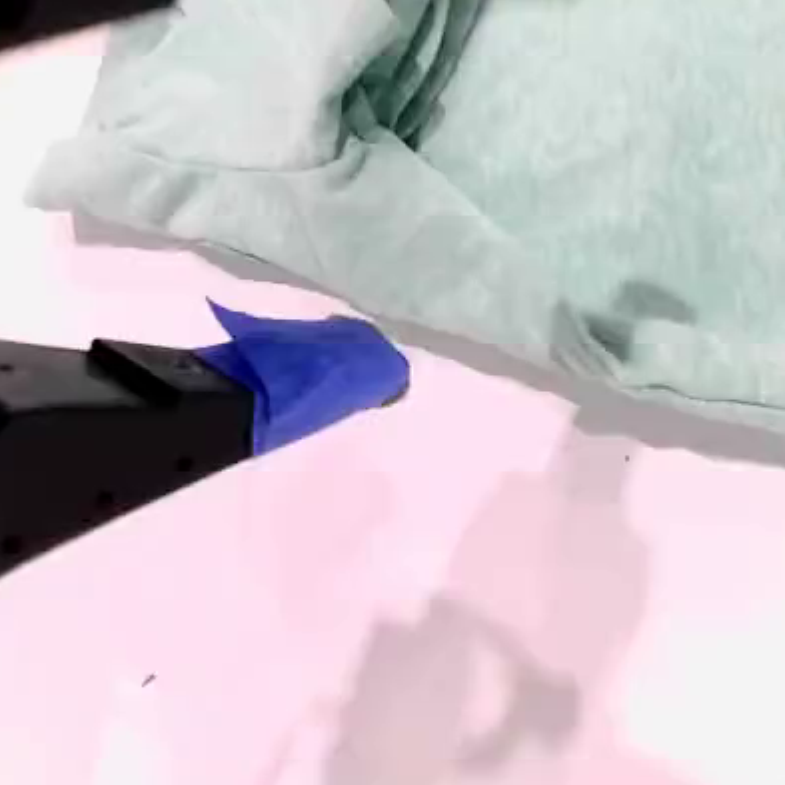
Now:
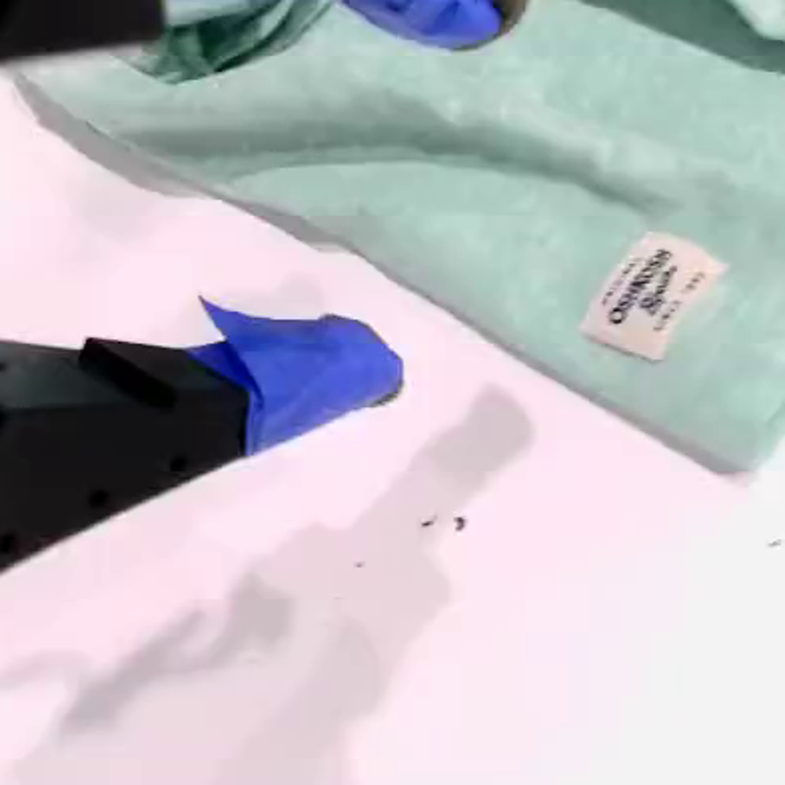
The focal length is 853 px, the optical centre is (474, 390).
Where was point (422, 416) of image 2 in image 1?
out of view
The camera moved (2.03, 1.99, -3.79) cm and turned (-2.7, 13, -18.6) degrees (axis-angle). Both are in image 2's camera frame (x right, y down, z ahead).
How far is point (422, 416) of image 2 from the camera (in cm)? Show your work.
Match in image 1: out of view, so can't triangulate
Estimated depth ≈ 18.5 cm
